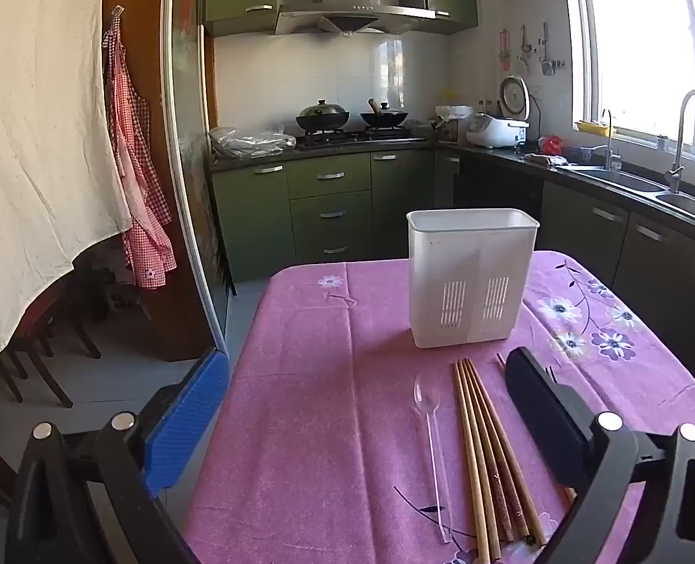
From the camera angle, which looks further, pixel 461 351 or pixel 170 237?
pixel 170 237

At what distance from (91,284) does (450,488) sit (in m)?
2.24

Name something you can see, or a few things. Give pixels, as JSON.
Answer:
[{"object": "clear plastic spoon", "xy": [432, 451]}]

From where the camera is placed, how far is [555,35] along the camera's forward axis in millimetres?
1172

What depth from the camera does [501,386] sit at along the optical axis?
330mm

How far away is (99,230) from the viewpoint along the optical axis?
0.93 m

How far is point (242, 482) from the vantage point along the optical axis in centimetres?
25.4

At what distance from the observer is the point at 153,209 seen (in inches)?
41.14

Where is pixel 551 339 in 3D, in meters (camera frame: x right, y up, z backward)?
(0.272, -0.081, -0.383)

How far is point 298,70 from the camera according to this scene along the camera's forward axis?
6.191 ft

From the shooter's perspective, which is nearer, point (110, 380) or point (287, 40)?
point (110, 380)

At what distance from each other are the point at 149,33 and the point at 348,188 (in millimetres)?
1313

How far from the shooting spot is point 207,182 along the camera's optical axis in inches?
64.31

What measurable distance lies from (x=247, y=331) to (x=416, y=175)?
4.247ft

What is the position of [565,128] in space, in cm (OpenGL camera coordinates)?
(117.0, 81.4, -136.7)

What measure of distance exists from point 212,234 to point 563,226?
1.60 m

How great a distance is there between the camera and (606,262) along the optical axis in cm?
84.5
